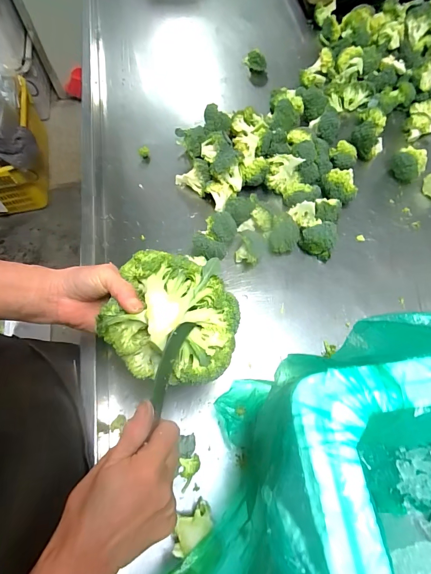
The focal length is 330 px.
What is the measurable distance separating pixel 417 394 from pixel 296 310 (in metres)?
0.305

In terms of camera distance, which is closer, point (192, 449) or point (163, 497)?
point (163, 497)

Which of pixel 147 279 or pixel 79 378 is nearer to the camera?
pixel 147 279

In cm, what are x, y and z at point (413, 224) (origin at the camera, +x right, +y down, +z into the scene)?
(33.1, -10.5, 55.8)

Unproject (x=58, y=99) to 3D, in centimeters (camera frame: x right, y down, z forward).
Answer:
(-85.3, -102.0, 180.8)

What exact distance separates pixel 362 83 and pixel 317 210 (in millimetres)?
334

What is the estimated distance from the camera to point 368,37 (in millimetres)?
727

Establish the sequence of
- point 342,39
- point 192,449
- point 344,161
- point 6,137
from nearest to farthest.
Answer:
point 192,449 < point 344,161 < point 342,39 < point 6,137

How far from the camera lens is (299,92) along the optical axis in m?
0.638

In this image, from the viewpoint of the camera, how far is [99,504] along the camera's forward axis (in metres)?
0.257

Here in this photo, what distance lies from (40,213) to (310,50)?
1.336 m

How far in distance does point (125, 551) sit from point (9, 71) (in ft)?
5.817

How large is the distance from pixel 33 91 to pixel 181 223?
1.499 metres

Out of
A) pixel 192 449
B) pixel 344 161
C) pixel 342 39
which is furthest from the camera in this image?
pixel 342 39

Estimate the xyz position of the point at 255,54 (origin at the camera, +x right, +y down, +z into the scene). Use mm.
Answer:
(83, -487, 697)

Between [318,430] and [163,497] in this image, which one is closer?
[318,430]

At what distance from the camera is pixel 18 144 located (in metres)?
1.276

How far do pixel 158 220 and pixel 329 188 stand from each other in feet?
0.961

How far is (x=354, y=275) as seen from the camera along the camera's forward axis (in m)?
0.528

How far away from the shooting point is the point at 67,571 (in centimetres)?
23.5

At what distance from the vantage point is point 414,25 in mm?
684

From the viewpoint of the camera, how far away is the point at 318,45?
80.4 cm

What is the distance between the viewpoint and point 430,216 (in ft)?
1.857
